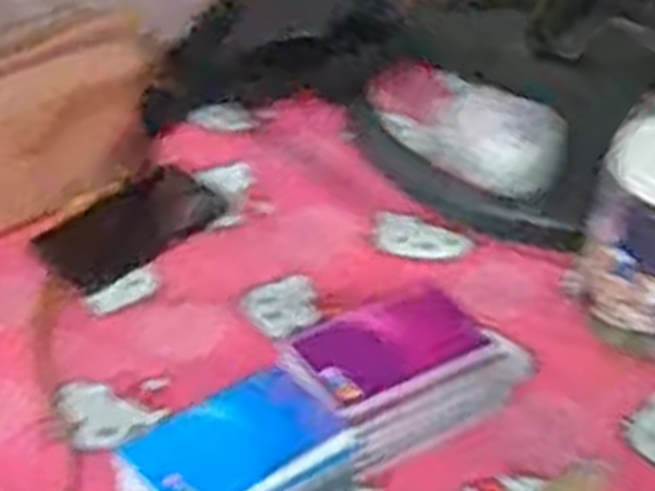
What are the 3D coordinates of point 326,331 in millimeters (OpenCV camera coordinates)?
(-1, 59, 875)

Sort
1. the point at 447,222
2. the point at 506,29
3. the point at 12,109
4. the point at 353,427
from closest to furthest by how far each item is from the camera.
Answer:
the point at 353,427 < the point at 12,109 < the point at 447,222 < the point at 506,29

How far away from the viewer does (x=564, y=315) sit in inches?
38.83

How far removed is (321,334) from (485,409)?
133mm

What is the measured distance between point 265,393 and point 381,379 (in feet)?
0.263

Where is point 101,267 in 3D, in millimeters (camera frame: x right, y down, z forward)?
(-179, 17, 1001)

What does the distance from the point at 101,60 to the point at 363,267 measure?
266 mm

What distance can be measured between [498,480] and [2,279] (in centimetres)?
40.5

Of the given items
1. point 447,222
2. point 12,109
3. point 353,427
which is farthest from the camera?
point 447,222

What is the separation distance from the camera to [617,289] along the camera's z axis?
0.940 m

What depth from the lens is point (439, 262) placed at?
3.394 feet

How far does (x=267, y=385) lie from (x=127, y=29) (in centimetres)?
33.6

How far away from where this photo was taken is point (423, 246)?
103.8 cm

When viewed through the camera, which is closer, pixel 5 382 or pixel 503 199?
pixel 5 382

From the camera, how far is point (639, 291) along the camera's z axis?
3.059ft

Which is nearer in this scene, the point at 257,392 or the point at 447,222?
the point at 257,392

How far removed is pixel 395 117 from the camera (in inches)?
44.59

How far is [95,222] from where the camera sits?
103.9 cm

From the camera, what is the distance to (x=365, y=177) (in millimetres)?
1089

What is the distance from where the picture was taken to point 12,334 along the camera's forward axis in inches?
36.73

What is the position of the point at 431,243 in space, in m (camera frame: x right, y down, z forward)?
(0.084, -0.002, 1.041)

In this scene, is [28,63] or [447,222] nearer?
[28,63]

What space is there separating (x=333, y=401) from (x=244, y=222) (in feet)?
0.836
